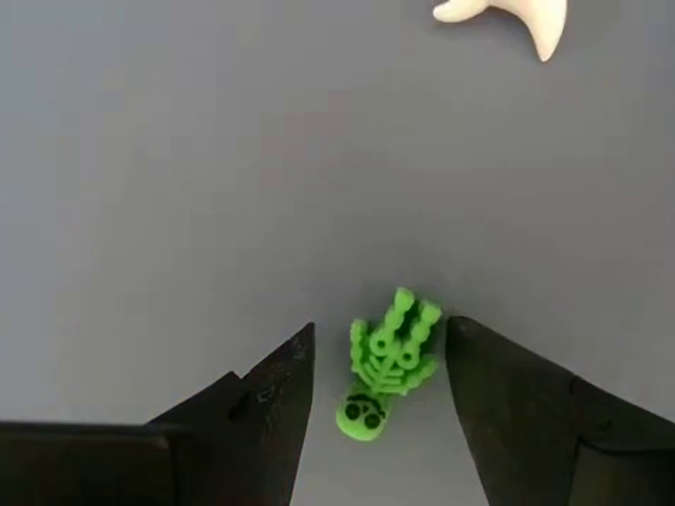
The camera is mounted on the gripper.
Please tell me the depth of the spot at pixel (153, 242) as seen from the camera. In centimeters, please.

11.7cm

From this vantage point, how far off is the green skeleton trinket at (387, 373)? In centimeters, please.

9.7cm

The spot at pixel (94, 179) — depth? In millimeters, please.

117mm

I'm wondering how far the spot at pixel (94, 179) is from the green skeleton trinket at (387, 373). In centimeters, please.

8.9cm

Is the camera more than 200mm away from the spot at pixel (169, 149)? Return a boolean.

false

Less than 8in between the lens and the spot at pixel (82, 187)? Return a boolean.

true

